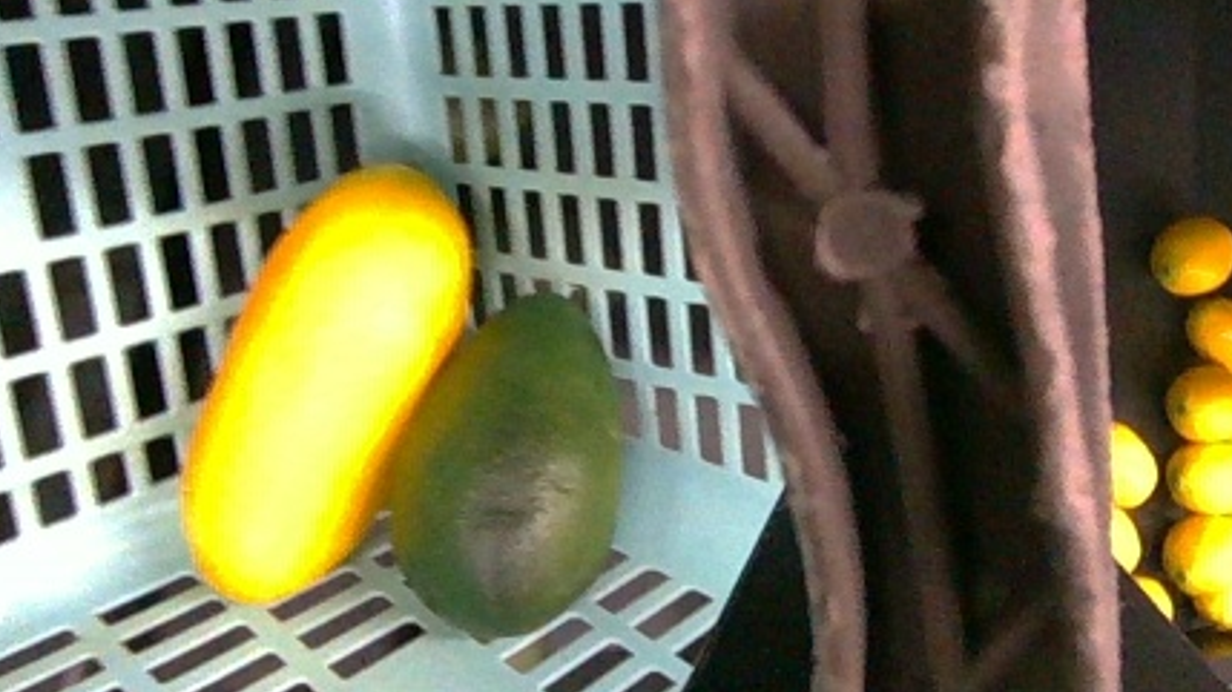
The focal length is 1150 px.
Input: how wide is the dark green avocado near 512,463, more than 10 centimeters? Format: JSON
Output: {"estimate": false}
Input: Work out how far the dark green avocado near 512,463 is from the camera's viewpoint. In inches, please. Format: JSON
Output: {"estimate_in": 11.1}
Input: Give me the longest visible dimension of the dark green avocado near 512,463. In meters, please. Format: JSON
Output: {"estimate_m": 0.090}
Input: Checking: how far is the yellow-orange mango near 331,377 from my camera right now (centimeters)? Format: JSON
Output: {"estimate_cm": 27.7}
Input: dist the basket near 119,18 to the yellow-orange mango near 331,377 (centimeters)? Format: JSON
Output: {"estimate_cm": 10.4}
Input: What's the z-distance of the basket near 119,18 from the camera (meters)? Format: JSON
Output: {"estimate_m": 0.281}
